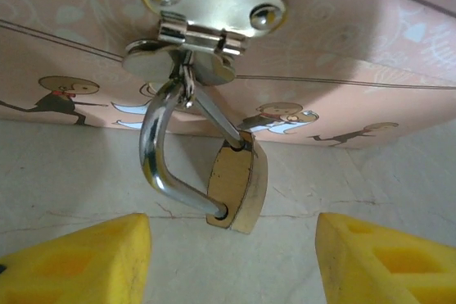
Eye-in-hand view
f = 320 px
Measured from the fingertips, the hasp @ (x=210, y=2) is 7cm away.
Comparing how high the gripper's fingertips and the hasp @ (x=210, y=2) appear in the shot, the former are lower.
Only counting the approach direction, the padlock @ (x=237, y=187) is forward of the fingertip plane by 1cm.
